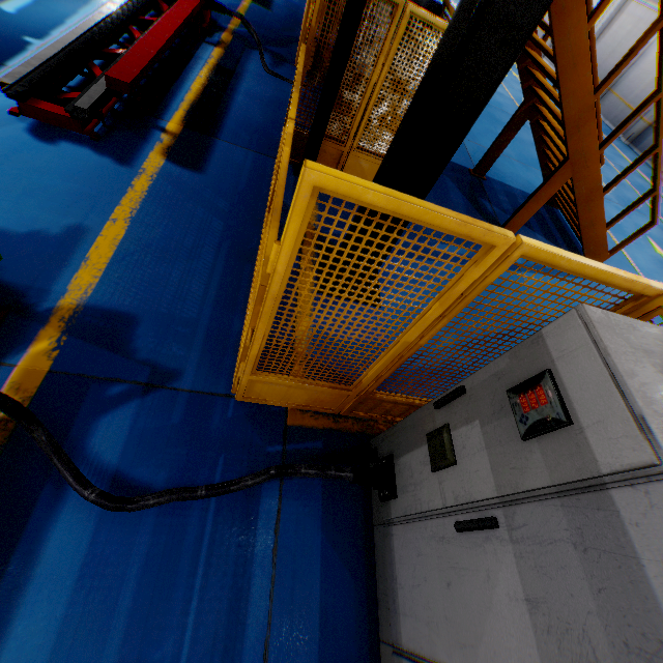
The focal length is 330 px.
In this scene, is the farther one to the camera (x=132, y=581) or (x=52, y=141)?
(x=52, y=141)

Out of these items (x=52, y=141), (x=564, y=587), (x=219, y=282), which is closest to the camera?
(x=564, y=587)

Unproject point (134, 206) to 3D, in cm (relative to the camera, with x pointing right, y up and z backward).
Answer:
(-222, 141, -373)

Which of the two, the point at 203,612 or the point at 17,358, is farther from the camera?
the point at 17,358

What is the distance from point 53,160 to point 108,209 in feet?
3.01

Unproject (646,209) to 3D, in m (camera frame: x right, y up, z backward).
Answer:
(10.58, 4.08, -11.12)

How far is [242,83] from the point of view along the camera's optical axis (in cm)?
620

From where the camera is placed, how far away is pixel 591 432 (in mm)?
1286

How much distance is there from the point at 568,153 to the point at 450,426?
213 inches

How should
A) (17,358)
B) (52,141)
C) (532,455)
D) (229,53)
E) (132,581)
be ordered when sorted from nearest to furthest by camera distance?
(532,455) → (132,581) → (17,358) → (52,141) → (229,53)

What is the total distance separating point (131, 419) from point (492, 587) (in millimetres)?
2590

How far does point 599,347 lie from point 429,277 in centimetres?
369

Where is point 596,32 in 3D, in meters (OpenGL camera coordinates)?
(15.26, 17.23, -19.11)

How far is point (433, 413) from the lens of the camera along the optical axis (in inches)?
88.6

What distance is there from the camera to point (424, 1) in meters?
4.93

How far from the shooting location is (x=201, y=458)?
2602 millimetres

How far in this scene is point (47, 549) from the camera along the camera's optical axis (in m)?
2.04

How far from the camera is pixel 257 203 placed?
177 inches

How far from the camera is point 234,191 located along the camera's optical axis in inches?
176

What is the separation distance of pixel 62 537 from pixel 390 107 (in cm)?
572

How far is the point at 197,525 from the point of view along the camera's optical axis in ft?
7.75

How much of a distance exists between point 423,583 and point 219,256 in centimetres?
348

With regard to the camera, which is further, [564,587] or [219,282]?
[219,282]
